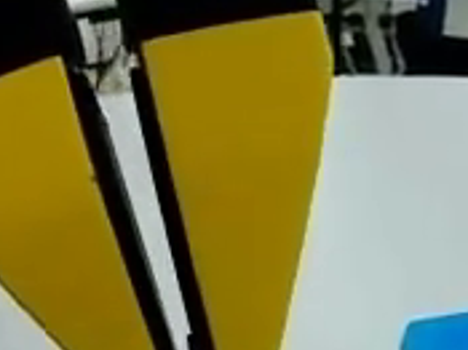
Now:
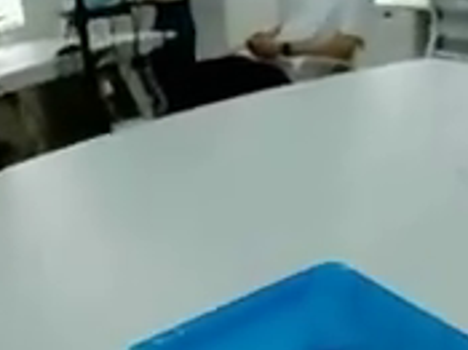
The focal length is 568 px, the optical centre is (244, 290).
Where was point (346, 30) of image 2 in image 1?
out of view
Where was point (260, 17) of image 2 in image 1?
out of view
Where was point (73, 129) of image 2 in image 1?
hidden
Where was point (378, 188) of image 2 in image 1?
out of view
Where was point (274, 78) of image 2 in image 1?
out of view
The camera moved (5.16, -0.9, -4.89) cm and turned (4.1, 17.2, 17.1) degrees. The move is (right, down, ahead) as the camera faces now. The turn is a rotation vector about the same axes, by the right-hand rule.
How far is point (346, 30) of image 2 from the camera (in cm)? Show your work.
Match in image 1: out of view, so can't triangulate
Estimated depth ≈ 191.7 cm
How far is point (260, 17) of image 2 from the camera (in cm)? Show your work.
Match in image 1: out of view, so can't triangulate
Estimated depth ≈ 366.5 cm
